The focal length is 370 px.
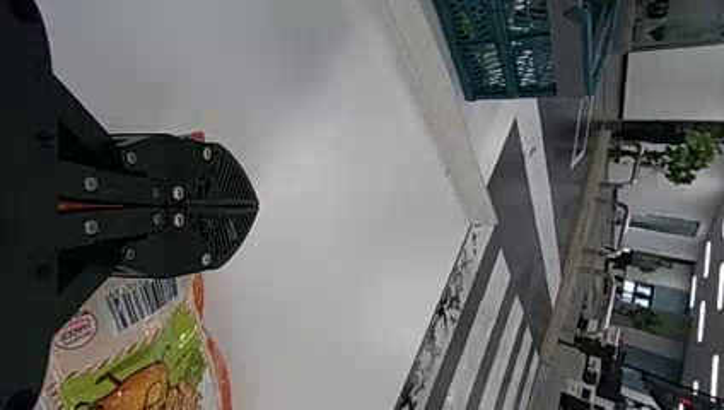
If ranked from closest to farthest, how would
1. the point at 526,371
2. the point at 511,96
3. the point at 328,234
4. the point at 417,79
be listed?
the point at 328,234 < the point at 417,79 < the point at 511,96 < the point at 526,371

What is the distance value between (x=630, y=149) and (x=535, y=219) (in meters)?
5.128

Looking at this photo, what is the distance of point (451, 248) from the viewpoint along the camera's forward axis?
57.3 cm

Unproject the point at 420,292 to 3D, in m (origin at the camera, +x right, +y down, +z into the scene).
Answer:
(0.073, 0.124, 0.512)

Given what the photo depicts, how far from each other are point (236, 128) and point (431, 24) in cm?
30.1

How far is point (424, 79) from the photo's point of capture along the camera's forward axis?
1.379 feet

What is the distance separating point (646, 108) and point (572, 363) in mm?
6169

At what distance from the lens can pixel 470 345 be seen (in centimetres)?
298.1

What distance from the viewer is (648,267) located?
33.250 ft

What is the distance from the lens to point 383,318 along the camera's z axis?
44.5cm

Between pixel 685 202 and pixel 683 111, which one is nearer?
pixel 683 111

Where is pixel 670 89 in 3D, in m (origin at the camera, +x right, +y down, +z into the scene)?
(6.409, -2.413, 7.792)

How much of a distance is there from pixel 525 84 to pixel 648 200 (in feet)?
39.161

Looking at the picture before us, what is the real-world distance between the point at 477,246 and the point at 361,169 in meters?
2.545

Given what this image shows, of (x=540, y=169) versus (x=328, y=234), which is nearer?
(x=328, y=234)

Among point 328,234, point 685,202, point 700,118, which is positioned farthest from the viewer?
point 685,202

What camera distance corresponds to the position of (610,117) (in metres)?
7.967

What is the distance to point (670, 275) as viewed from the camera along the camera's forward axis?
37.712 feet

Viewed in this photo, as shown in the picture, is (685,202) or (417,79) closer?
(417,79)

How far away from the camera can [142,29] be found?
0.208 meters

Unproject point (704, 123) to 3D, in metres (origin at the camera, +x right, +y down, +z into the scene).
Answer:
(7.280, -1.723, 7.962)

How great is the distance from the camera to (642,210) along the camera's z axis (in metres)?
10.425

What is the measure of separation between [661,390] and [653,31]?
6.703 m
